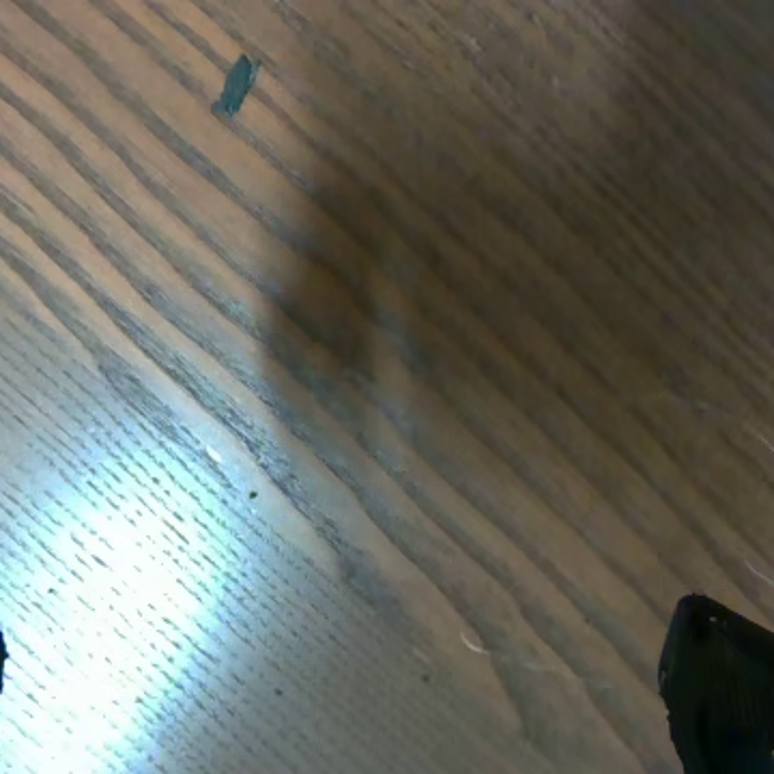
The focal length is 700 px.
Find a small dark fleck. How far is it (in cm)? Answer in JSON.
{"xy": [244, 72], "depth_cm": 16.4}
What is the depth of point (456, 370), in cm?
17.1
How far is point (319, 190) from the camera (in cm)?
16.6
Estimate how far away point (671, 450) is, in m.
0.17
